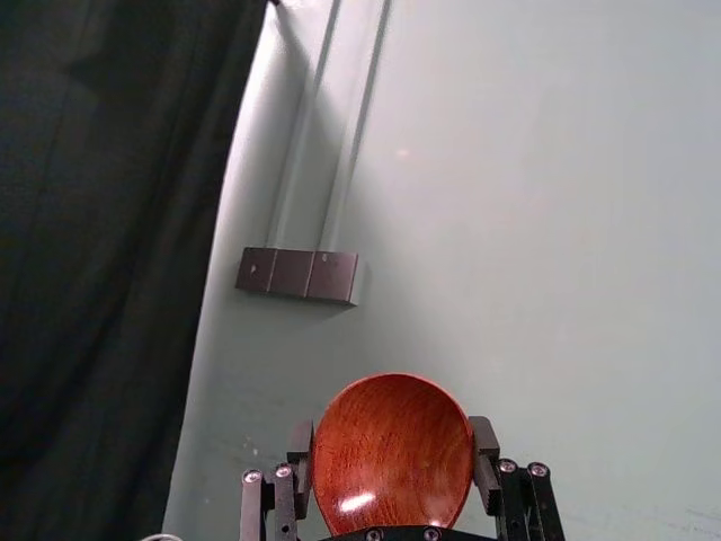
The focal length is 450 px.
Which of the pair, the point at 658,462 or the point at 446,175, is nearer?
the point at 658,462

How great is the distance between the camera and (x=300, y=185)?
913mm

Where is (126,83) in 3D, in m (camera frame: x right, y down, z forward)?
(-0.425, -0.342, 0.802)

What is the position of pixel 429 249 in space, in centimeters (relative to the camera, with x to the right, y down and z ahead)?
(11.9, -3.7, 75.2)

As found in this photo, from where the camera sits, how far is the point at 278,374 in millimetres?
826

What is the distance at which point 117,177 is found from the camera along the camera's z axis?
0.795 metres

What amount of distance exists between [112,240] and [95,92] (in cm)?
25.6

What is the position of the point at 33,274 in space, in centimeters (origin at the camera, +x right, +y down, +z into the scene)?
(-51.8, 0.5, 69.8)

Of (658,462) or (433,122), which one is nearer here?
(658,462)

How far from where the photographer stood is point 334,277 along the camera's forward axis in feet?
2.567

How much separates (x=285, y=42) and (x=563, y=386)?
0.919 meters

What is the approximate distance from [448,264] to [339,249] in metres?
0.213

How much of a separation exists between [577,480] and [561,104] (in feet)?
1.837

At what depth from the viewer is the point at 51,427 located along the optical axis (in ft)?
2.421

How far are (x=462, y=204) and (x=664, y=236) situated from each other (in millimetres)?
290

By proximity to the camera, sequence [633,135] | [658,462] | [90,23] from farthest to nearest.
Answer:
1. [90,23]
2. [633,135]
3. [658,462]

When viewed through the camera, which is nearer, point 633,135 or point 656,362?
point 656,362

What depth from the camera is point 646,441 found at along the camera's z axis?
1.825 feet

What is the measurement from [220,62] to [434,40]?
1.478 ft

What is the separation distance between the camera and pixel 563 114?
701 millimetres

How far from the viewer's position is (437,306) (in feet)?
2.369

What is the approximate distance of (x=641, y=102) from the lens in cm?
65.3

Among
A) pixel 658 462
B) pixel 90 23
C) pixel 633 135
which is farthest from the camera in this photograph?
pixel 90 23
